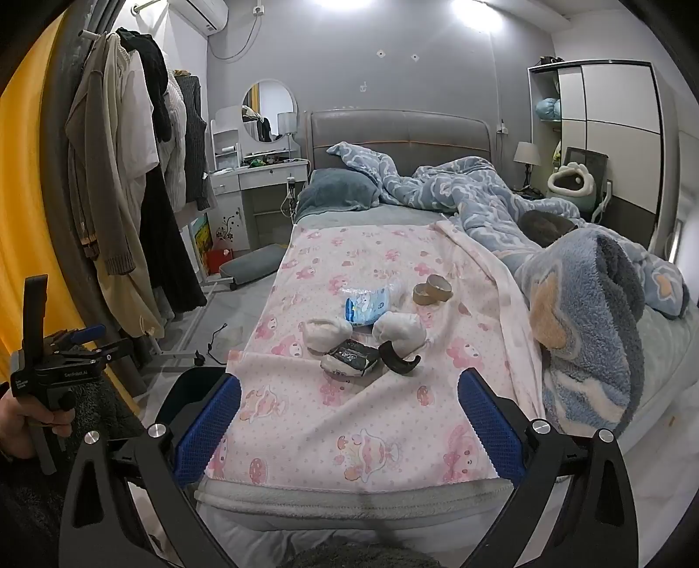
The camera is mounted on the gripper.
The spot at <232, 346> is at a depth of forty-two inches.
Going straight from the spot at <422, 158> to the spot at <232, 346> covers seventy inches.
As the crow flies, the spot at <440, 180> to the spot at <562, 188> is forty-five inches.
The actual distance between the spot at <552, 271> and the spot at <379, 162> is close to fifty-eight inches.
